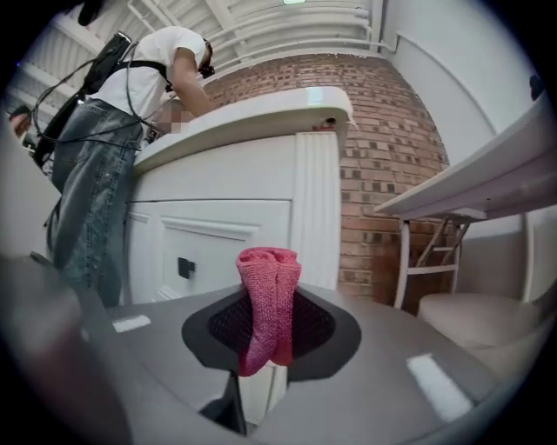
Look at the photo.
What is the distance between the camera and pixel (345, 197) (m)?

0.568

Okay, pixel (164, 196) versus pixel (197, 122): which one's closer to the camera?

pixel (197, 122)

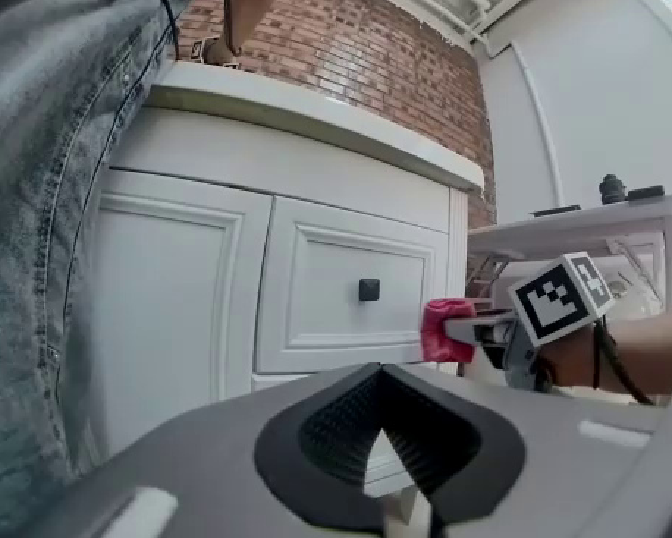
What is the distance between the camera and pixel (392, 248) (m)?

0.319

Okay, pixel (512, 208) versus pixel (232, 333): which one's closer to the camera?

pixel (232, 333)

